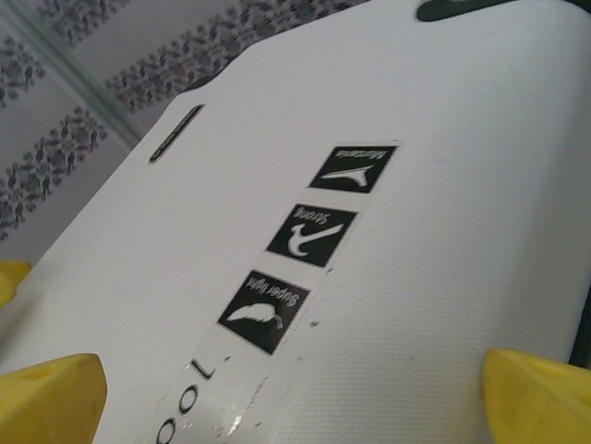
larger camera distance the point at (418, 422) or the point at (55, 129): The point at (55, 129).
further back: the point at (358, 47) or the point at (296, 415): The point at (358, 47).
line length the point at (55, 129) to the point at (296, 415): 721 mm.
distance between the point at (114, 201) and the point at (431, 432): 245 mm.
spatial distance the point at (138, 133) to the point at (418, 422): 756 mm.
